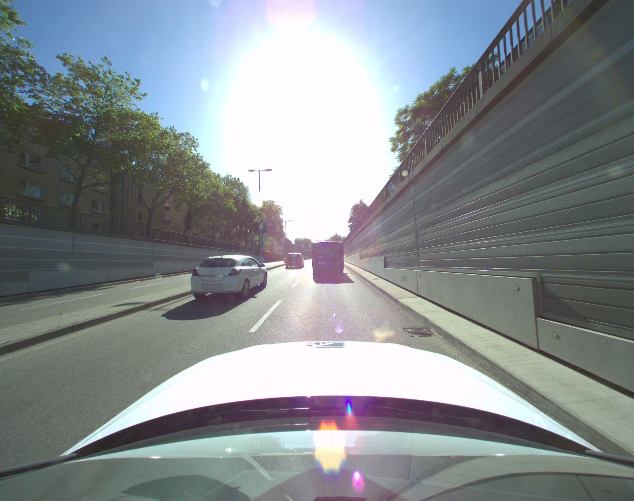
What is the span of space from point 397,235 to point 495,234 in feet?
17.0

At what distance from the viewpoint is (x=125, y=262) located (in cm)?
1723

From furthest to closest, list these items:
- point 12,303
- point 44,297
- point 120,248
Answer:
point 120,248 → point 44,297 → point 12,303

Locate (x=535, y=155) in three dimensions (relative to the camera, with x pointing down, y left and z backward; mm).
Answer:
(-1194, -2785, -2980)

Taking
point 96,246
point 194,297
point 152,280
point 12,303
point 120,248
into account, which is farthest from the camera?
point 152,280

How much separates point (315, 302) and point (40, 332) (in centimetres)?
569

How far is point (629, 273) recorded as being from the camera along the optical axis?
2.08 m

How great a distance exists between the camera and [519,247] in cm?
330

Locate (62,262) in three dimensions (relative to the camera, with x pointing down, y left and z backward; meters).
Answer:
(0.66, 13.59, -13.18)

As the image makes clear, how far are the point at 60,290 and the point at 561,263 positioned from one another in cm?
1920

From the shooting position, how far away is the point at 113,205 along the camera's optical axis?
32.2 meters

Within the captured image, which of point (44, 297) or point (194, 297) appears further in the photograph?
point (44, 297)

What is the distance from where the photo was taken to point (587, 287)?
2429mm

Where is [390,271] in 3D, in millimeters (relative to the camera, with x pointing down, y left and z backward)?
(842, -3088, -9937)

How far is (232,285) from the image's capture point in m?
7.03

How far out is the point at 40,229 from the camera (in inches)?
482

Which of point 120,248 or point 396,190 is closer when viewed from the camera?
point 396,190

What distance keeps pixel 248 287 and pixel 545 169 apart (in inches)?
307

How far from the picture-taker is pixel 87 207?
29.0 metres

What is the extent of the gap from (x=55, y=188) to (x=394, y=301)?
35802 mm

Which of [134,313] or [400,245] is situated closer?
[134,313]

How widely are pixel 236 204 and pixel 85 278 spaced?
3539cm

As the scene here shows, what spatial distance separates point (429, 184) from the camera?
5.99 m
